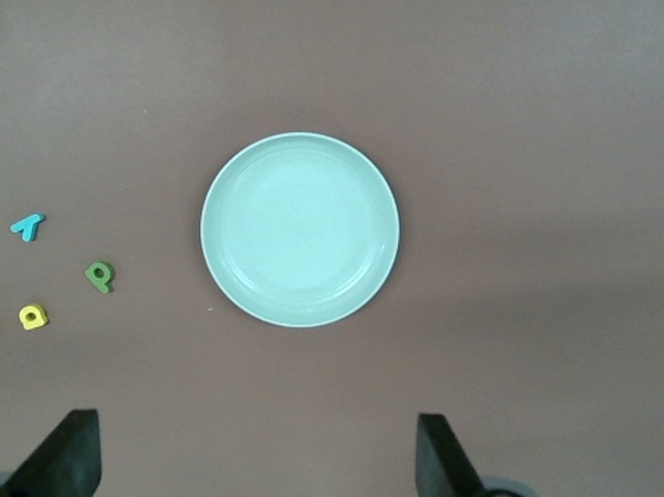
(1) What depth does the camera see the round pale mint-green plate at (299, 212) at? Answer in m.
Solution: roughly 0.555 metres
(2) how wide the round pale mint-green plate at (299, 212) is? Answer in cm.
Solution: roughly 19.8 centimetres
